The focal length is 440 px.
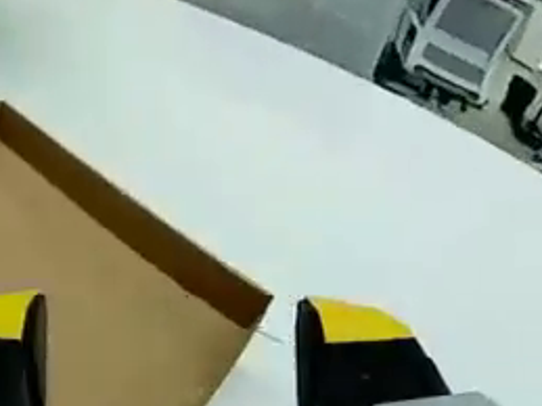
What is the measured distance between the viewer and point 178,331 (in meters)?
0.29

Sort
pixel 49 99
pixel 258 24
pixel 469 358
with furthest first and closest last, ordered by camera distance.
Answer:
pixel 258 24 > pixel 49 99 > pixel 469 358

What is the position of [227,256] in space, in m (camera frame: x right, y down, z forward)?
(-0.043, 0.055, 0.448)

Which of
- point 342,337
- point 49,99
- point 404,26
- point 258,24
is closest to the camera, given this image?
point 342,337

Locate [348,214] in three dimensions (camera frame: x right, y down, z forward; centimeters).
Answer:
(9.8, 1.7, 55.5)

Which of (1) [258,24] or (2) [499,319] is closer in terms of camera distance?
(2) [499,319]

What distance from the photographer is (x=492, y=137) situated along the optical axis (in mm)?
3046

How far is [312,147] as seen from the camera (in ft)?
2.06

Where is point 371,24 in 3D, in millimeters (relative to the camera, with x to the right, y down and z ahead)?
(230, -363, 873)

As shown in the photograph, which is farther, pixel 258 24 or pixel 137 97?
pixel 258 24

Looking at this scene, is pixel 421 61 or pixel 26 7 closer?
pixel 26 7

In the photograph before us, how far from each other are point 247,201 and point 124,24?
1.479 ft

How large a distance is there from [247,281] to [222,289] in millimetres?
21

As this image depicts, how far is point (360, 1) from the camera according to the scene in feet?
2.83

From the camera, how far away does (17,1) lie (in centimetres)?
66.7

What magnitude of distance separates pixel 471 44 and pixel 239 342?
7.047 feet

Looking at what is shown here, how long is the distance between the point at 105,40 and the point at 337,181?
0.44 metres

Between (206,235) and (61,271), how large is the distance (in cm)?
19.0

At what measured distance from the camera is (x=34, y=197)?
1.058 ft

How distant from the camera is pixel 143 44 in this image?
685mm

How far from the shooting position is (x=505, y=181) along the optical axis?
2.484 ft

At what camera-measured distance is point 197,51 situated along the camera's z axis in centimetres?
72.5

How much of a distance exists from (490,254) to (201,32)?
63.9cm
